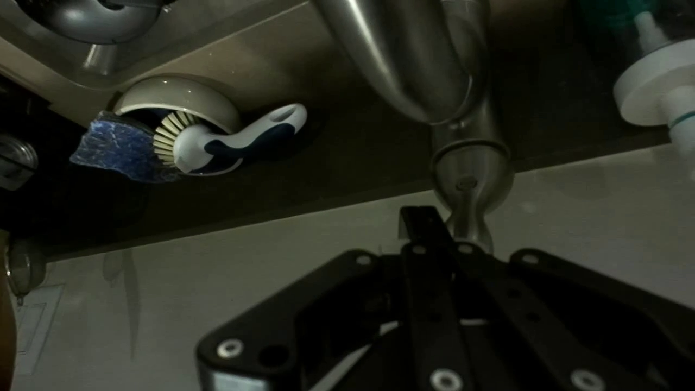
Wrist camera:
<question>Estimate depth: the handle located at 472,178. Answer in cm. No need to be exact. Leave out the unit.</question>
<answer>23</answer>
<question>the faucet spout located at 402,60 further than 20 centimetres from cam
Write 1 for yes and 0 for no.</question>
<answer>0</answer>
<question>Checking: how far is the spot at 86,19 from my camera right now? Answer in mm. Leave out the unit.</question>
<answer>302</answer>
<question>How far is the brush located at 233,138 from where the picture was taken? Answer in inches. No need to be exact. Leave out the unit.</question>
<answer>15</answer>
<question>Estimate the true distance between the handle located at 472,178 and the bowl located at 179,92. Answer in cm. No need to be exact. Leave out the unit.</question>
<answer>28</answer>
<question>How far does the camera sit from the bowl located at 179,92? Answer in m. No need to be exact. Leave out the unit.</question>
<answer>0.37</answer>
